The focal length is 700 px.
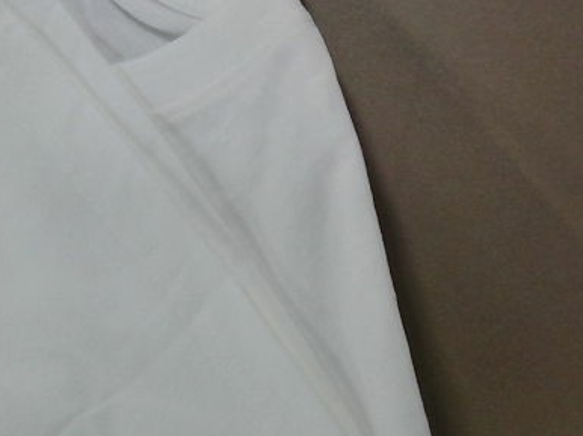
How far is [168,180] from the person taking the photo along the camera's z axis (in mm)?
228

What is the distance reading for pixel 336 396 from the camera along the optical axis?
18.1cm

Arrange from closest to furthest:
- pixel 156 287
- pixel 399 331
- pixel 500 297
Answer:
pixel 399 331
pixel 500 297
pixel 156 287

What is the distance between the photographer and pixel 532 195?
0.201 m

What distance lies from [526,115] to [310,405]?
104 millimetres

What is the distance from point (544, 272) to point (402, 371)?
0.189ft

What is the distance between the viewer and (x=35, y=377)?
239 millimetres

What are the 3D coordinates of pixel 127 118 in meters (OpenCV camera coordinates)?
(-0.054, -0.033, 0.236)

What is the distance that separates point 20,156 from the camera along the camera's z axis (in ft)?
0.821

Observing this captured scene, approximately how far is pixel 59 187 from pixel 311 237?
94 mm

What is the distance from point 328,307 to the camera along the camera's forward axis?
0.192 meters

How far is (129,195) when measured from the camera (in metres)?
0.233

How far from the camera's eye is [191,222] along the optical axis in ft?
0.732

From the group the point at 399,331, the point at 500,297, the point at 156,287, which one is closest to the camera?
the point at 399,331

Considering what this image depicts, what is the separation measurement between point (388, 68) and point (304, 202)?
5.1cm

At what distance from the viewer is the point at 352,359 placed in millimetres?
180

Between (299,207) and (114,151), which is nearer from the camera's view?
(299,207)

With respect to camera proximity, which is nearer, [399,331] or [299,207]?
[399,331]

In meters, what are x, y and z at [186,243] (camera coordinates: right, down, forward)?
(-0.033, 0.008, 0.223)

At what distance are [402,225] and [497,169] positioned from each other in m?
0.033

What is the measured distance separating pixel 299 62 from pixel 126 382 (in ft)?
0.378

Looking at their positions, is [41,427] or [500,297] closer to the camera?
[500,297]

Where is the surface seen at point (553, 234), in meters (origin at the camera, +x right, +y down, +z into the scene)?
(0.076, 0.005, 0.198)
